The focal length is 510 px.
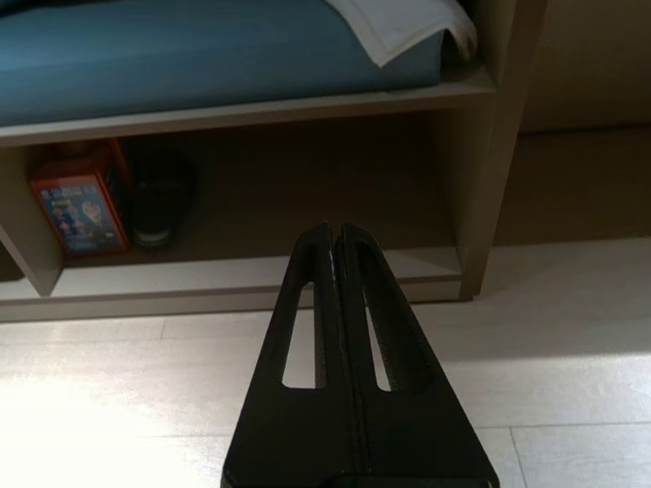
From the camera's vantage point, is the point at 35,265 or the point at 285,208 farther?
the point at 285,208

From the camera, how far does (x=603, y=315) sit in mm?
925

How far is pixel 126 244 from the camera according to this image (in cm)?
99.8

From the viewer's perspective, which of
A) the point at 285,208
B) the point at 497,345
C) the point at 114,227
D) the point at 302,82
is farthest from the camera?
the point at 285,208

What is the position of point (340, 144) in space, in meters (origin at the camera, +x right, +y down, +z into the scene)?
(0.034, -0.236, 1.215)

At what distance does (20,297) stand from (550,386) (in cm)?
97.0

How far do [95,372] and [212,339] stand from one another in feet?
0.732

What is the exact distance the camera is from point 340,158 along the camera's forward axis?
1.182 m

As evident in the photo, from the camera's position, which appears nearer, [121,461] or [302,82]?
[302,82]

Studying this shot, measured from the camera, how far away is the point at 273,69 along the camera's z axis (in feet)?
2.227

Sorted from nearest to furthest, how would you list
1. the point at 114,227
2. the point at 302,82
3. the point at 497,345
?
the point at 302,82 < the point at 497,345 < the point at 114,227

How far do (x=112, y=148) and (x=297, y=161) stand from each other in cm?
40.9

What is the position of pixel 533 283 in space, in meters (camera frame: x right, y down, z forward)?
(0.391, 0.075, 0.984)

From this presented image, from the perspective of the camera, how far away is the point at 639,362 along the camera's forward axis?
85.8 cm

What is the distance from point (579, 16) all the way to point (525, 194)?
384mm

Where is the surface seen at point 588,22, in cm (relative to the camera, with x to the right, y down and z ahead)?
(55.5, -47.0, 112.8)

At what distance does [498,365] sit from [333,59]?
0.562 meters

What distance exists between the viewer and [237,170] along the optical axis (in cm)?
117.7

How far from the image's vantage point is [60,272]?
983 millimetres

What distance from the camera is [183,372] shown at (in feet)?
2.923

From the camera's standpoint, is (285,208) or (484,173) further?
(285,208)

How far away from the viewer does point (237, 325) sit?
3.139 feet

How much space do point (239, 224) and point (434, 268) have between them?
403 millimetres
